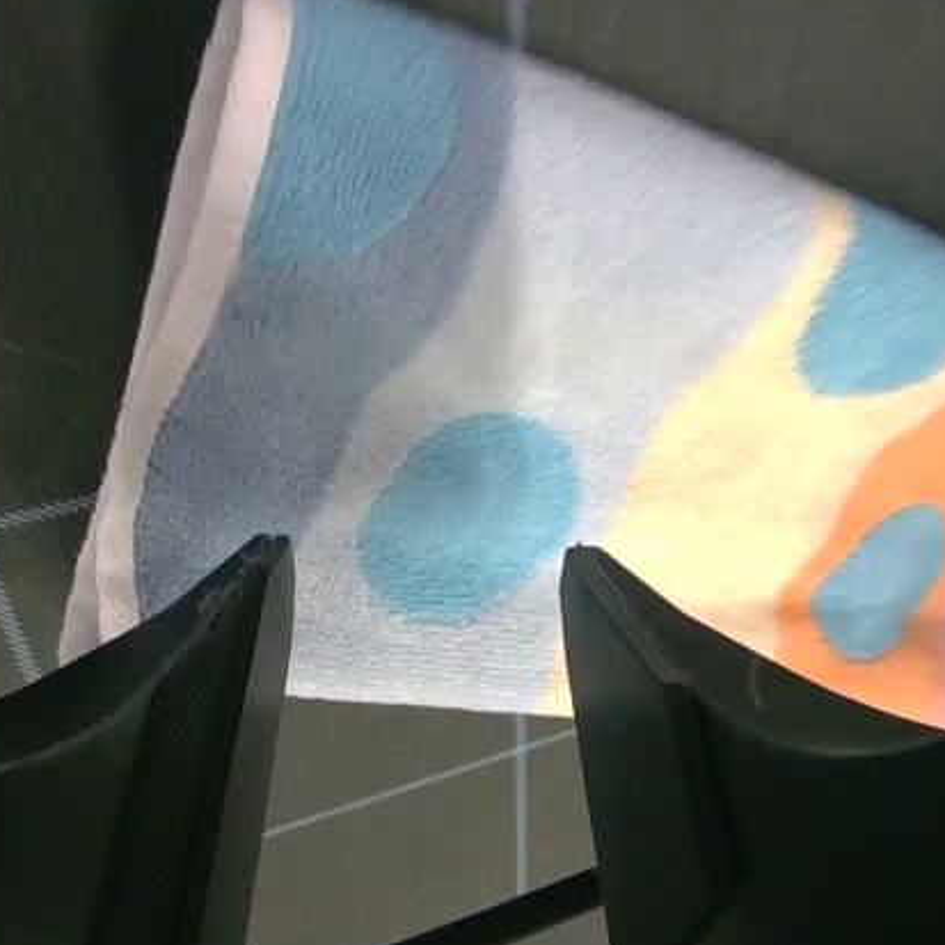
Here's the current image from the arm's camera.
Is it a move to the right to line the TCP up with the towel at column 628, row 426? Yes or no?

yes

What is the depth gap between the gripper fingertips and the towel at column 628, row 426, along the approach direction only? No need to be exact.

33 mm

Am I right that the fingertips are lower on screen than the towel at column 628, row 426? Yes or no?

yes

